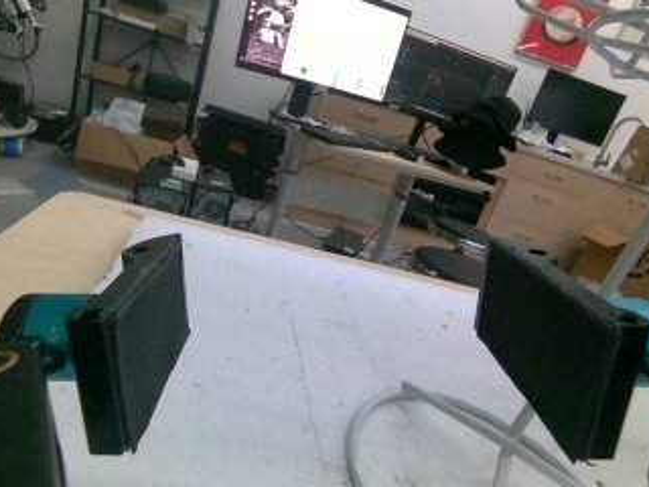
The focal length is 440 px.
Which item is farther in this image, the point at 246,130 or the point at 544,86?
the point at 544,86

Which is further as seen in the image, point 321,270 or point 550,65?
point 550,65

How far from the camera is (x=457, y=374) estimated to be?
32.5 cm

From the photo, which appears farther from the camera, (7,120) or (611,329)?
(7,120)

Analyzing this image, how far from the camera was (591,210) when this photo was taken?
3.168 metres

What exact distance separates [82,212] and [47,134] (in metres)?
2.824

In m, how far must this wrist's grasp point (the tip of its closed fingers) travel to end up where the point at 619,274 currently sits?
0.148

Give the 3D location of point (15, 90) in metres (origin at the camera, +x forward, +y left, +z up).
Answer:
(2.562, 1.913, 0.948)

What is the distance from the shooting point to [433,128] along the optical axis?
7.372 ft

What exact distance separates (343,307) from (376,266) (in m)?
0.135

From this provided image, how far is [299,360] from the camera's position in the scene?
27.5 cm

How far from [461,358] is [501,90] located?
1928 millimetres

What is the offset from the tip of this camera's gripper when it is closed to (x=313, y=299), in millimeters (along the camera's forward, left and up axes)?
(247, 10, -38)

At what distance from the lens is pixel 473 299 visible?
0.481 meters

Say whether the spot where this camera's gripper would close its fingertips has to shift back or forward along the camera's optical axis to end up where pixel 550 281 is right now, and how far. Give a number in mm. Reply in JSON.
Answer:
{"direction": "back", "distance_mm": 25}

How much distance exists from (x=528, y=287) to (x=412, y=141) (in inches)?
86.34

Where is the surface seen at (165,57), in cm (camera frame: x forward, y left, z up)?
(299.3, 111.7, 129.9)

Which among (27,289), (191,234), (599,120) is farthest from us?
(599,120)

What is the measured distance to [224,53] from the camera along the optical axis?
9.800 ft

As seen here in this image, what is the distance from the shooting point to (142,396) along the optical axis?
7.5 centimetres

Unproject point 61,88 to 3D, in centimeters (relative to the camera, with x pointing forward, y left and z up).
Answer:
(276.6, 173.6, 102.6)

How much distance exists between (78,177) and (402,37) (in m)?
1.807

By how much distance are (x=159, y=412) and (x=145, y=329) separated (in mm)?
147

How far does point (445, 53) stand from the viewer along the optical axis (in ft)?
6.296

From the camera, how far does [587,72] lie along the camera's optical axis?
318.5 centimetres

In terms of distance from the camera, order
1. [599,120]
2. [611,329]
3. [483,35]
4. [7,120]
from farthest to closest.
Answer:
[599,120] → [483,35] → [7,120] → [611,329]

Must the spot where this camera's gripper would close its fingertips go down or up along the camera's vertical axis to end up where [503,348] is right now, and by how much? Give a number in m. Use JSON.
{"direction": "down", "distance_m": 0.017}
